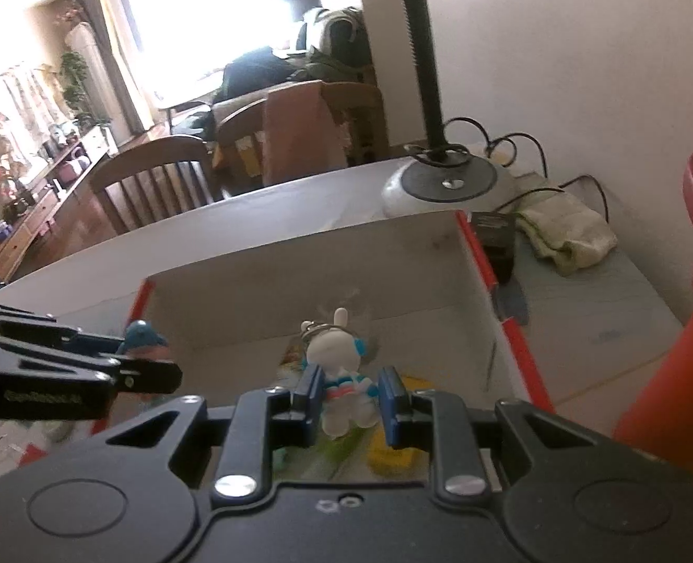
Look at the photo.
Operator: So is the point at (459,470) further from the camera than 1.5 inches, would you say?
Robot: Yes
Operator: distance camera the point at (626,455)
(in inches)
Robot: The camera is 2.2 inches from the point at (626,455).
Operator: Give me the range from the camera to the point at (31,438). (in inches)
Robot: Around 12.8 inches.
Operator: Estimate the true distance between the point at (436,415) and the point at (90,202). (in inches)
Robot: Roughly 153.5 inches in a straight line.
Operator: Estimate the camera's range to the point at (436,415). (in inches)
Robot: The depth is 3.3 inches.
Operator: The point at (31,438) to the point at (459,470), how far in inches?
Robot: That's roughly 19.8 inches.
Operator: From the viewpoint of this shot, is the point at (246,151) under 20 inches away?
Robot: No
